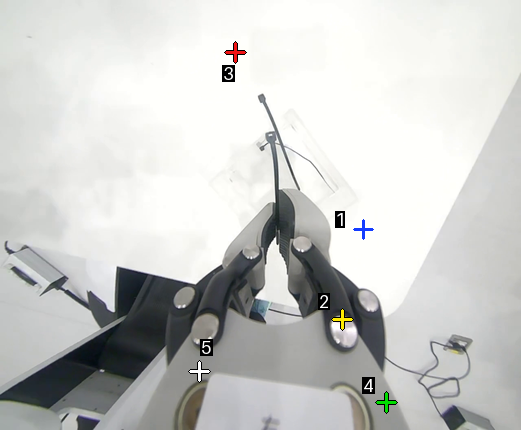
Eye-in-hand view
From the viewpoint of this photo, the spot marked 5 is 5.2 cm away.
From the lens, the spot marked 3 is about 16.8 cm away.
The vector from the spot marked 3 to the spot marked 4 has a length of 23.5 cm.
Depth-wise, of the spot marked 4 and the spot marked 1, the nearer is the spot marked 4.
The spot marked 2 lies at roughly 5.9 cm from the camera.
